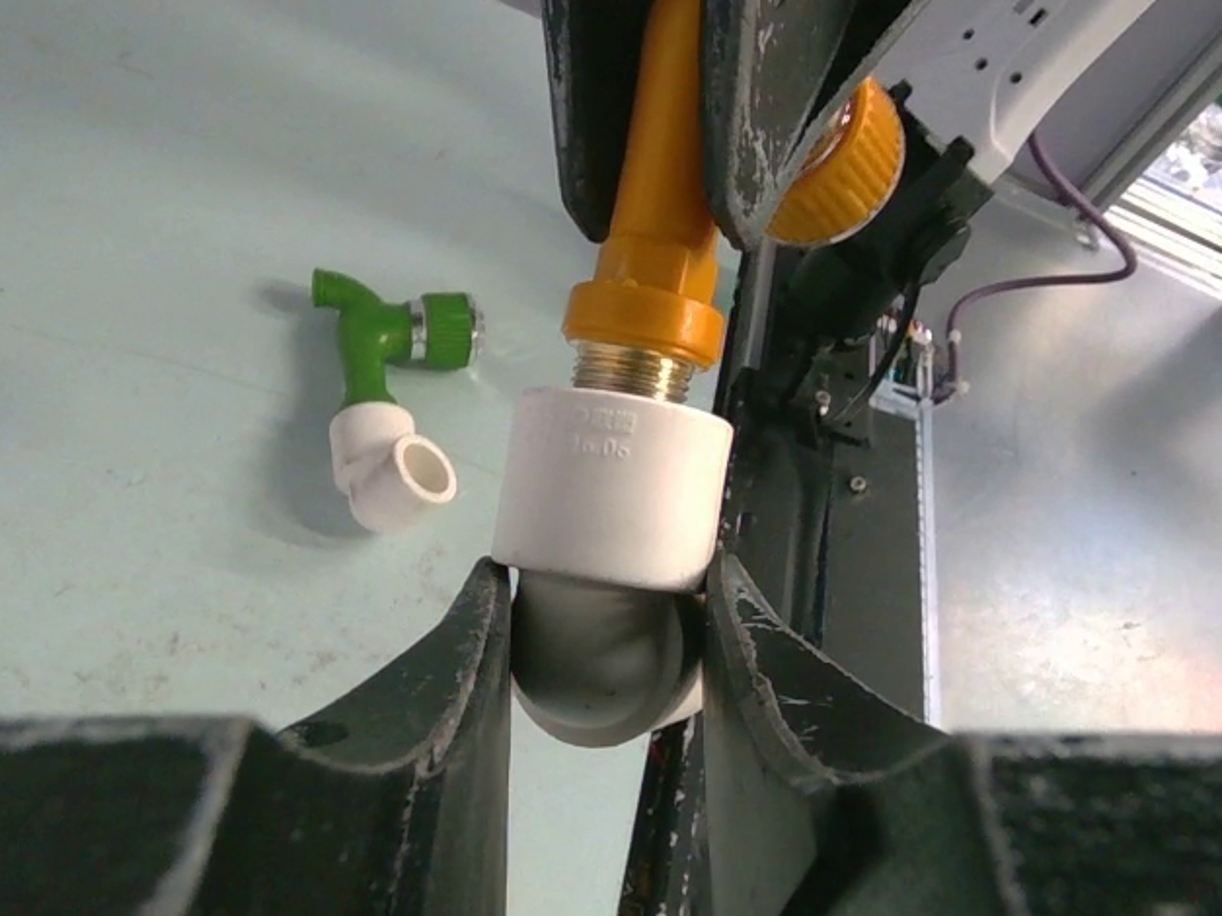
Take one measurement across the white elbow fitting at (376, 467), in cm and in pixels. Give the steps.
True size ≈ 4.1 cm
Edges: (341, 490), (423, 438)
Size in pixels = √((423 - 341)² + (490 - 438)²) = 97 px
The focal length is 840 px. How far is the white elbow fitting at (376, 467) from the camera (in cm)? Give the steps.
Distance from the camera = focal length × true size / size in pixels = 840 × 4.1 / 97 = 35.5 cm
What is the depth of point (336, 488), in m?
0.382
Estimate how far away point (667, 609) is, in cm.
11.5
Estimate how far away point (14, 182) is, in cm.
41.9
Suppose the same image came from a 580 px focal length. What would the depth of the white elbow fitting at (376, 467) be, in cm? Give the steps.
Distance from the camera = focal length × true size / size in pixels = 580 × 4.1 / 97 = 24.5 cm
